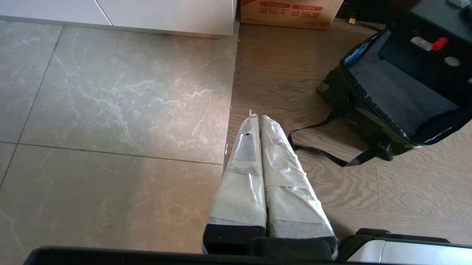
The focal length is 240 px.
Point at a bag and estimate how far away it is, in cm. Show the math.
Position in the image: (403, 117)
Edges: (326, 76), (409, 150)
Apparent span = sqrt((409 - 326)**2 + (150 - 76)**2) = 111 px
Real span ~ 27.7 cm
Distance = focal length * real span / apparent span = 240 * 27.7 / 111 = 59.9 cm
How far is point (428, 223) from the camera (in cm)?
63.5
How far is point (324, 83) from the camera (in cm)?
69.1
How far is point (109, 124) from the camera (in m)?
0.697
